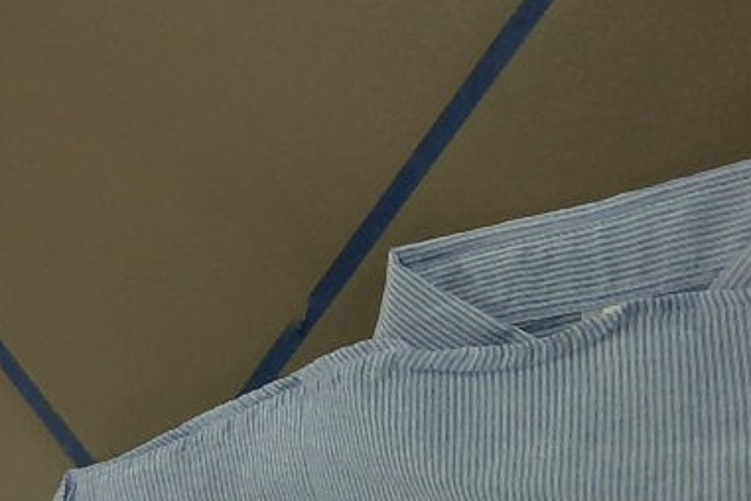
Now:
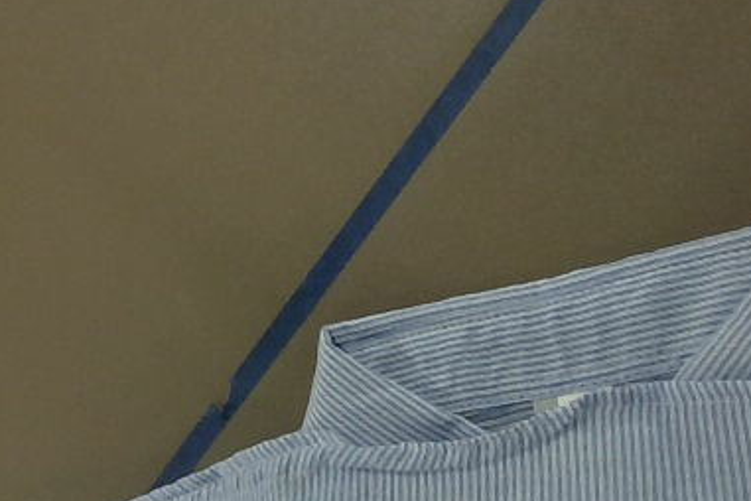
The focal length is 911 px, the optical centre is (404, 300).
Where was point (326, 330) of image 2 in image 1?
[394, 252]
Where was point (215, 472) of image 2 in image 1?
[297, 378]
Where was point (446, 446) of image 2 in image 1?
[503, 349]
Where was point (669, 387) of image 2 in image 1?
[704, 296]
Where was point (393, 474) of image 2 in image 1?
[455, 376]
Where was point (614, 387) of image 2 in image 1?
[654, 297]
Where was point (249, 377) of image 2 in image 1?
[324, 295]
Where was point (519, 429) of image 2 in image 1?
[568, 333]
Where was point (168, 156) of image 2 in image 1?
[248, 97]
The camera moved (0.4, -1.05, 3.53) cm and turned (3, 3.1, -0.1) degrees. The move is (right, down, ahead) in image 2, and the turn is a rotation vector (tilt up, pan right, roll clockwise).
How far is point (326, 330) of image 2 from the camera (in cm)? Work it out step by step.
Match in image 1: (394, 252)
Lens distortion: small
With the camera's turn undone = (394, 252) rotated by (-3, -3.1, 0.1) degrees = (345, 300)
Parallax in y = 300 - 330 = -30 px
Pixels from centre = 300 - 300 = 0 px
Depth = (focal length * move down - pixels from centre * move ahead) / parallax = (911 * (-1.05) - 0 * 3.53) / (-30) = (-956.55 - 0) / (-30) = -956.55 / (-30) = 31.9 cm
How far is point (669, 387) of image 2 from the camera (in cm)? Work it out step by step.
Match in image 1: (704, 296)
Lens distortion: small
With the camera's turn undone = (704, 296) rotated by (-3, -3.1, 0.1) degrees = (651, 344)
Parallax in y = 344 - 387 = -43 px
Pixels from centre = 344 - 300 = 44 px
Depth = (focal length * move down - pixels from centre * move ahead) / parallax = (911 * (-1.05) - 44 * 3.53) / (-43) = (-956.55 - 155.32) / (-43) = -1111.87 / (-43) = 25.9 cm
